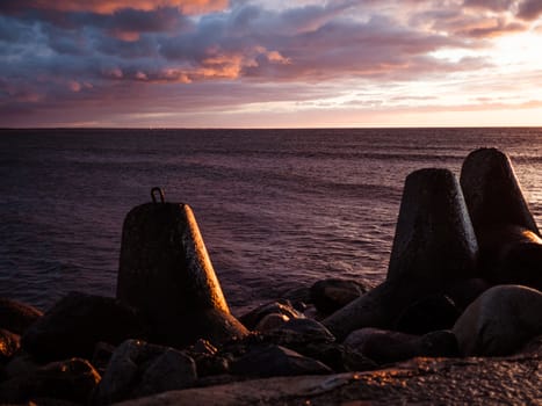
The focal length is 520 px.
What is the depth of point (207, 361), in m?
3.385
